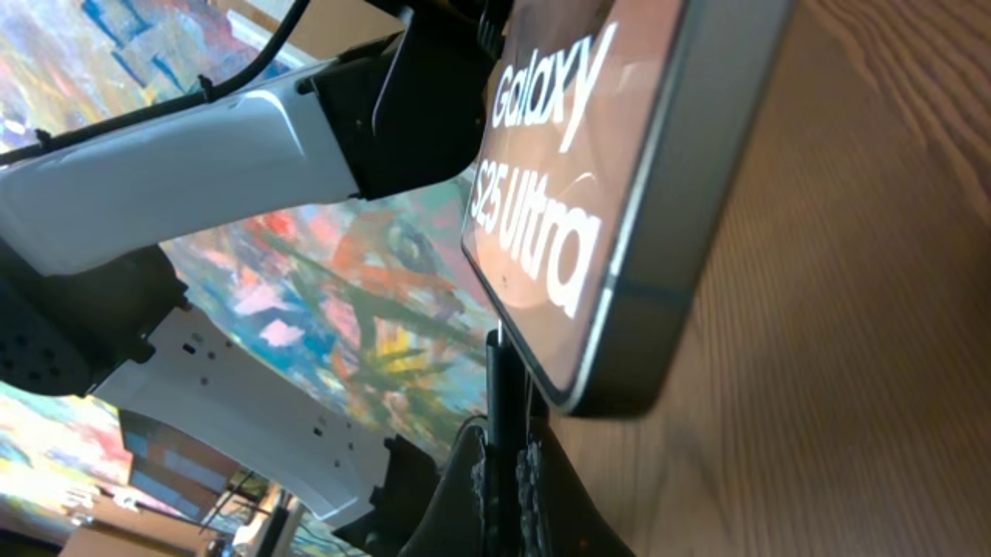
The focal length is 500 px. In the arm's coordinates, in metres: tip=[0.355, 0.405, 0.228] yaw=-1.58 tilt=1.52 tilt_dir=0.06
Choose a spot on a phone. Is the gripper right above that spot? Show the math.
Phone: at (630, 76)
Spot straight below the gripper: below the image
Offset right in the image ≈ 0.063 m
Offset up in the image ≈ -0.018 m (measured parallel to the ground, though from here the point appears above the landing spot)
Image right, in the arm's axes = (cos(yaw), sin(yaw)) = (cos(-1.58), sin(-1.58)) = (-0.009, -1.000)
Image up, in the arm's axes = (-sin(yaw), cos(yaw)) = (1.000, -0.009)
Move = offset right × image right + offset up × image up = 0.063 × (-0.009, -1.000) + (-0.018) × (1.000, -0.009) = (-0.019, -0.063) m
New position = tip + move = (0.355, 0.405) + (-0.019, -0.063) = (0.336, 0.342) m
Distance to move = √((-0.019)² + (-0.063)²) = 0.066 m
Lined up (within 0.02 m)? 0.066 ≥ 0.02, so no
